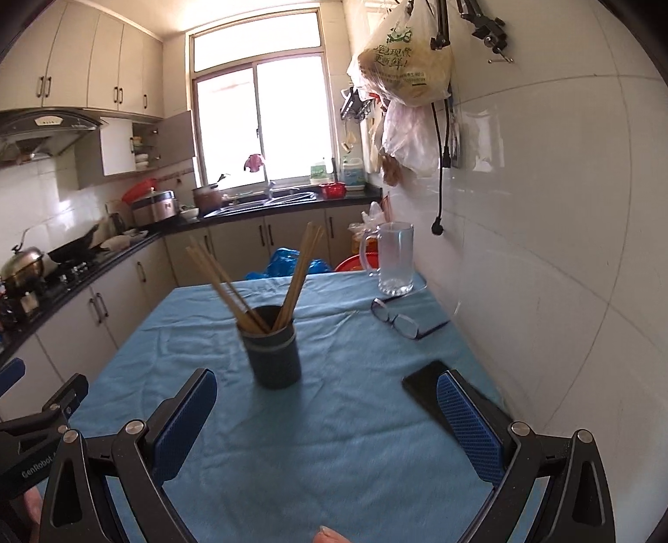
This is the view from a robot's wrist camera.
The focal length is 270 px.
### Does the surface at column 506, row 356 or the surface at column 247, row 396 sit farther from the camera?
the surface at column 506, row 356

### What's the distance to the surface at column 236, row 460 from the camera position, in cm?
roughly 24.0 cm

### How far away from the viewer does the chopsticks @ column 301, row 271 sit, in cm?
roughly 33.9 cm

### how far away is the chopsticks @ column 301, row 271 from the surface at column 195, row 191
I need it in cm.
roughly 184.1 cm

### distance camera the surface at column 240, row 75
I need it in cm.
roughly 168.4 cm

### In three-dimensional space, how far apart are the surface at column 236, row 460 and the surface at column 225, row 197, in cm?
roughly 211.5 cm

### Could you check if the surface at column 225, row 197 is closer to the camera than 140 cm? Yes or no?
no

